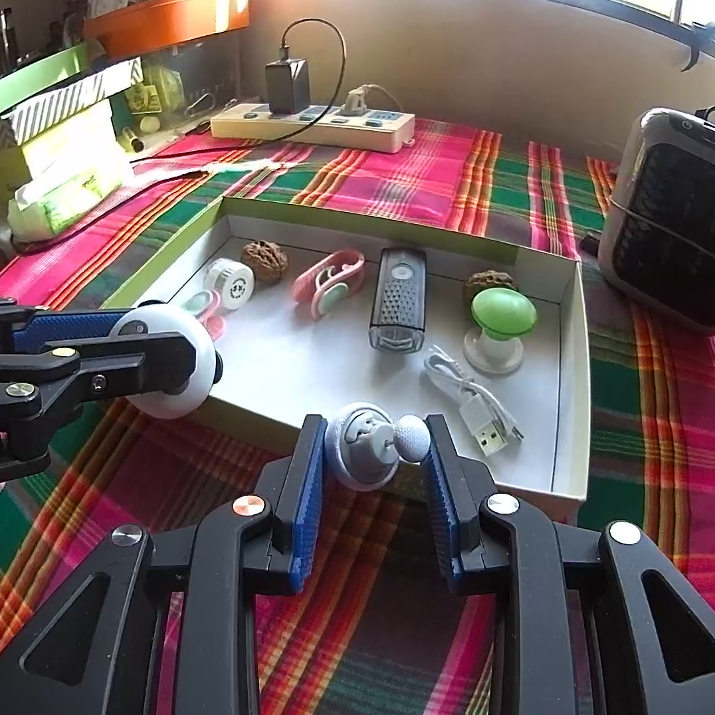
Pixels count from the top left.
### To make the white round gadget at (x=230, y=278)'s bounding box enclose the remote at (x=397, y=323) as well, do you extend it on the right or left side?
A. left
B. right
B. right

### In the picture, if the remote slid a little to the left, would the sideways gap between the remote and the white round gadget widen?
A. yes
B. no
B. no

